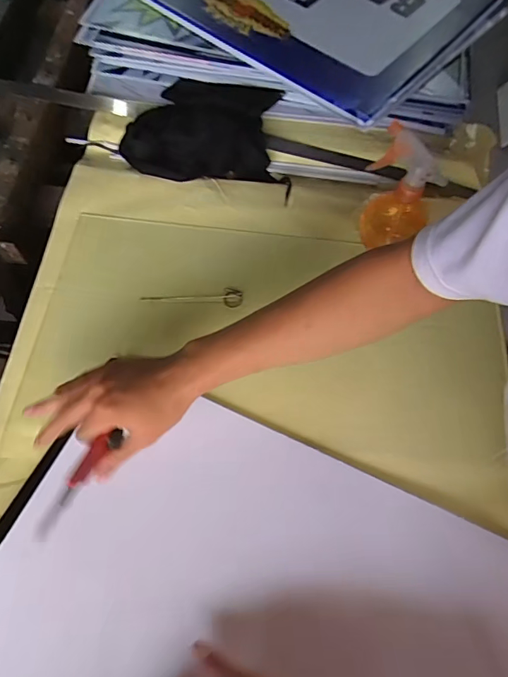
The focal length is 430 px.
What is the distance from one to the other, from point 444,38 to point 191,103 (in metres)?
0.418

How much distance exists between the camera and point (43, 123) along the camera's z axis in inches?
25.81

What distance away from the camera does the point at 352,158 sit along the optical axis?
700 mm

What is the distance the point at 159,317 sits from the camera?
1.859ft

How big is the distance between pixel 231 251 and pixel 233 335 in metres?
0.210

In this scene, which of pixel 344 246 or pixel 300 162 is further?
pixel 300 162

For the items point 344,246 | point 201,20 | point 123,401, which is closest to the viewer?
point 123,401

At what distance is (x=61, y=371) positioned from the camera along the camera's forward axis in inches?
21.15

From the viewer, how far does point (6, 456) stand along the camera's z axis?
48.4cm

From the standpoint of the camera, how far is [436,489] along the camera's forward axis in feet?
1.572

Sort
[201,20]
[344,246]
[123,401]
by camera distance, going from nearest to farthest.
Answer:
[123,401] < [344,246] < [201,20]

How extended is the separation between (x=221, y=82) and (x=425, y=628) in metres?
0.792

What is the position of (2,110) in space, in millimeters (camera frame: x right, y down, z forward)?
(-426, -387, 725)

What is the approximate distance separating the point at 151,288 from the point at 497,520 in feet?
1.615

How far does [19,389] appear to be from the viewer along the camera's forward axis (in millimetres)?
514

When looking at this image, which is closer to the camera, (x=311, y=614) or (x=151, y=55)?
(x=311, y=614)

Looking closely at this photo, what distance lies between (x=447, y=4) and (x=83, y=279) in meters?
0.760

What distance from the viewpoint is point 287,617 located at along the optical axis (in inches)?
17.01

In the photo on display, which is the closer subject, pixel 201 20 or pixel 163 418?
pixel 163 418

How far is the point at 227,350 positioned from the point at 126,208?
1.112 ft

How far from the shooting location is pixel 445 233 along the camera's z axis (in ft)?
1.161

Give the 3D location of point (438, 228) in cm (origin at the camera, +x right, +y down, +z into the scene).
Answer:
(15.6, -9.3, 36.2)

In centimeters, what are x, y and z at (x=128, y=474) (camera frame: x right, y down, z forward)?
(-14.4, 15.7, 49.2)
